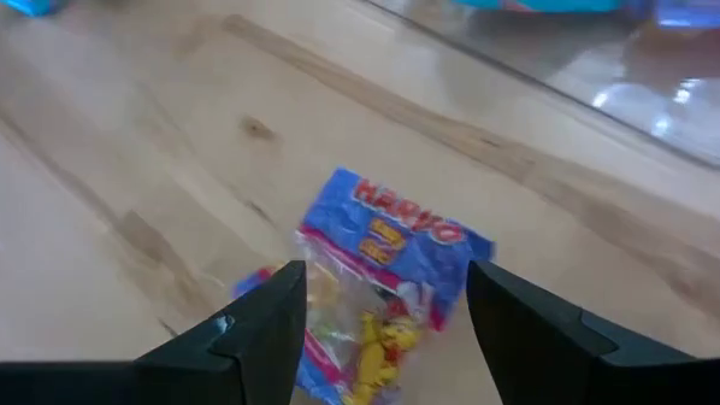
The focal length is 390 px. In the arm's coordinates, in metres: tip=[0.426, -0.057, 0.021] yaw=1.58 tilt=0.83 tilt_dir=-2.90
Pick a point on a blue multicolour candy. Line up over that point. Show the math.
Blue multicolour candy: pixel (381, 283)
Where the gripper would land: (407, 294)
Error right in the image ≈ -0.009 m
Error up in the image ≈ 0.004 m
Image right, in the arm's axes = (cos(yaw), sin(yaw)) = (cos(1.58), sin(1.58)) = (-0.009, 1.000)
Image up, in the arm's axes = (-sin(yaw), cos(yaw)) = (-1.000, -0.009)
Move = error right * image right + error up * image up = -0.009 * (-0.009, 1.000) + 0.004 * (-1.000, -0.009) = (-0.004, -0.009) m
New position = tip + move = (0.426, -0.057) + (-0.004, -0.009) = (0.422, -0.066) m
Distance to move = sqrt((-0.004)^2 + (-0.009)^2) = 0.010 m
Lined up before moving (within 0.02 m)? 0.010 < 0.02, so yes
